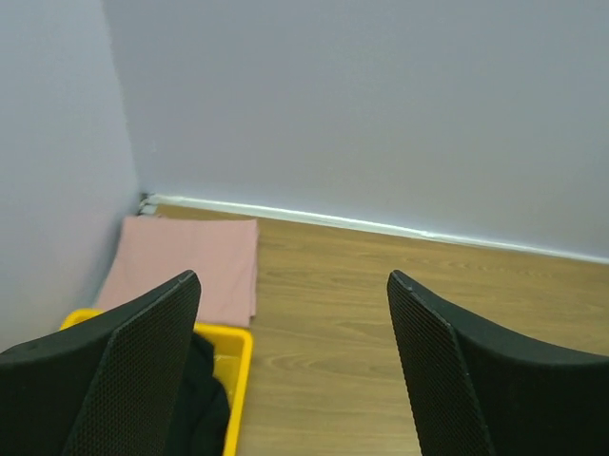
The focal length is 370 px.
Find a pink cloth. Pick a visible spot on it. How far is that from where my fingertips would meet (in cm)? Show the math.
Where the fingertips would meet: pixel (290, 279), depth ≈ 14.9 cm
Pink cloth: pixel (157, 247), depth ≈ 66.8 cm
Forward = object depth - fingertip depth = 66.8 - 14.9 = 51.9 cm
Right of the fingertips ≈ -26.3 cm
Down from the fingertips ≈ 0.8 cm
Distance = √(forward² + right² + down²) = √(51.9² + (-26.3)² + 0.8²) = 58.2 cm
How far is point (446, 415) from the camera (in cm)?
8.9
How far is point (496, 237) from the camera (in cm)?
84.4
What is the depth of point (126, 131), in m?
0.655
